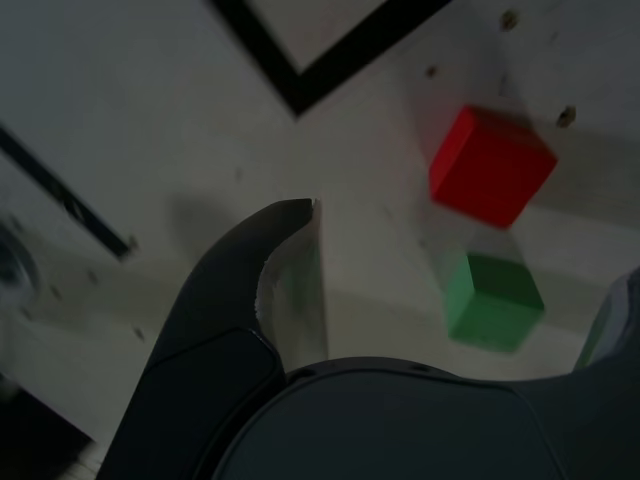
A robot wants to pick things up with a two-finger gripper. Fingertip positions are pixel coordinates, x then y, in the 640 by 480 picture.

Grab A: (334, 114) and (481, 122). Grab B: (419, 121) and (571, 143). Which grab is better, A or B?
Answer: B

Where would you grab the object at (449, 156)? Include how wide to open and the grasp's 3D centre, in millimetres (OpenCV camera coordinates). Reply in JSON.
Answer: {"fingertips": [[428, 106], [534, 200]], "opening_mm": 77, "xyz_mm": [85, -44, 199]}

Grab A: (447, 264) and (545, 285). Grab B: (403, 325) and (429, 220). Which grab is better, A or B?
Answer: A

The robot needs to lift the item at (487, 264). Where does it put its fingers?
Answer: [[427, 260], [555, 303]]

